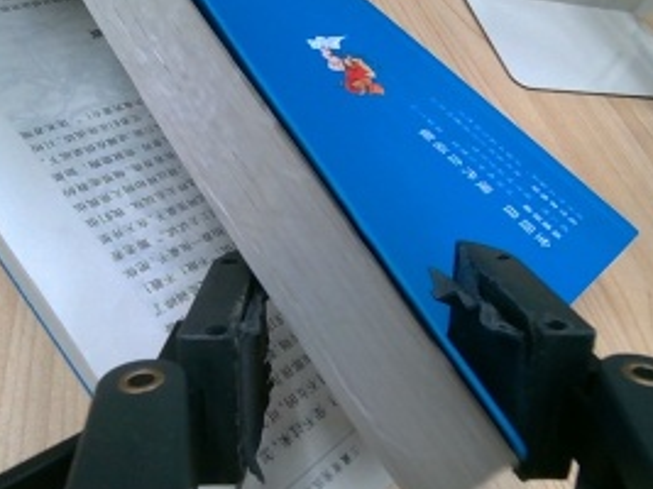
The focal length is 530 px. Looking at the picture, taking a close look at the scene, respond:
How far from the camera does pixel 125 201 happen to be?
0.516 ft

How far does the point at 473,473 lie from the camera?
7.4cm

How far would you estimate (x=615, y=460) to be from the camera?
6.3cm

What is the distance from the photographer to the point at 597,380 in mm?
69

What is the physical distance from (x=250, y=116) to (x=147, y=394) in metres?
0.047

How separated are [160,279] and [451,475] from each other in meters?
0.099

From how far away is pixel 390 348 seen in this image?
3.11 inches

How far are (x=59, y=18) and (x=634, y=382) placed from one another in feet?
0.692

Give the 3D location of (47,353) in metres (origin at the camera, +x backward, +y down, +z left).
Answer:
(-0.138, 0.029, 0.074)

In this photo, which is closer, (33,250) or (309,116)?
(33,250)

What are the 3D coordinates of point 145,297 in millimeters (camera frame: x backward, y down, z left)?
(-143, 14, 49)

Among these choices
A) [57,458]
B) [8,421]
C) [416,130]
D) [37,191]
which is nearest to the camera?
[57,458]

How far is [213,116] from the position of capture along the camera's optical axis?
8.9cm

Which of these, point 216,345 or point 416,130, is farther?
point 416,130

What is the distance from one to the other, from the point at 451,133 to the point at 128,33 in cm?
12.1

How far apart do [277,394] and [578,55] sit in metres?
0.271

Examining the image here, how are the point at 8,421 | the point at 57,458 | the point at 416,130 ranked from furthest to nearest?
the point at 416,130 > the point at 8,421 > the point at 57,458

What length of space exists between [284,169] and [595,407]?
0.056 metres

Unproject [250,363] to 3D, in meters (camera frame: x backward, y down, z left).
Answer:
(-0.076, 0.017, 0.011)

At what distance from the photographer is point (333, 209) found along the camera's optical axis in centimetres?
8.4

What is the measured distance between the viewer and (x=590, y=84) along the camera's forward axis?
291mm

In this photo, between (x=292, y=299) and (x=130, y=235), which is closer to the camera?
(x=292, y=299)

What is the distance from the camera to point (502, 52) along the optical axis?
28.7cm
